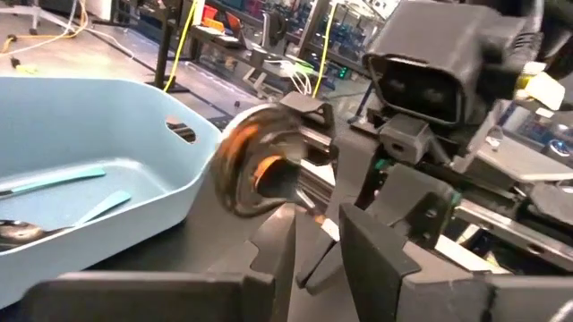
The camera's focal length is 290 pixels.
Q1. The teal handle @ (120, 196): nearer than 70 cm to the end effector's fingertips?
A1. Yes.

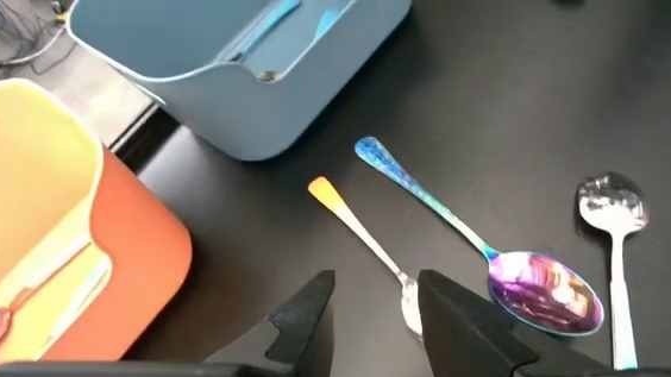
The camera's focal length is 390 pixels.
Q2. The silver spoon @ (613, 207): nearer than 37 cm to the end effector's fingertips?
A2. Yes.

